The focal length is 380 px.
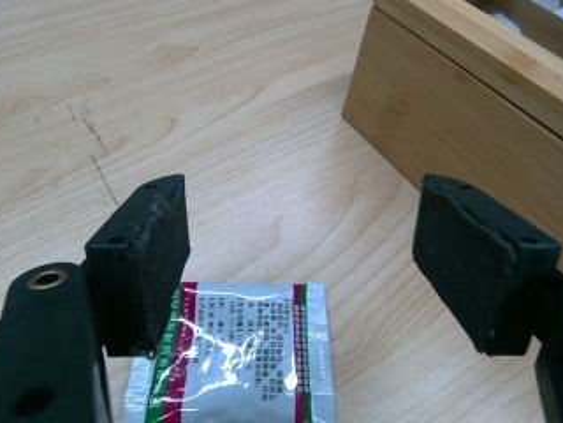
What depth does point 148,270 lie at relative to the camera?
7.7cm

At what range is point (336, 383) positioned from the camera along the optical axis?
16.2 centimetres

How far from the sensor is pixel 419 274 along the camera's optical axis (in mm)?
193

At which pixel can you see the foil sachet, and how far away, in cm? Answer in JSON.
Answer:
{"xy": [233, 362], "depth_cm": 15.5}

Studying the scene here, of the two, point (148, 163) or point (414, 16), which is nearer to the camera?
point (414, 16)

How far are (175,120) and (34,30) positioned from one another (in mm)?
147

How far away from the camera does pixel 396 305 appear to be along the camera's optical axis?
0.599 feet

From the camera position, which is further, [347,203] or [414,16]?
[347,203]

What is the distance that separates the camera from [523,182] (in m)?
0.165

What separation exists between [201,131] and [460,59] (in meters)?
0.146

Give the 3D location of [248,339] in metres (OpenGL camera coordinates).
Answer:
(-0.014, -0.053, -0.159)

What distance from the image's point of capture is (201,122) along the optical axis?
24.0 cm

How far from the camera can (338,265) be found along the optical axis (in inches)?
7.56

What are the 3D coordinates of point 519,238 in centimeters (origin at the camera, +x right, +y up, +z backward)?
(4.6, -0.5, -7.4)

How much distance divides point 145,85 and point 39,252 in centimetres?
13.0

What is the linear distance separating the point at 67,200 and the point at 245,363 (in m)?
0.129

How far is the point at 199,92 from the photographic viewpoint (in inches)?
10.06

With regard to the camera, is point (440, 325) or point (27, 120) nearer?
point (440, 325)
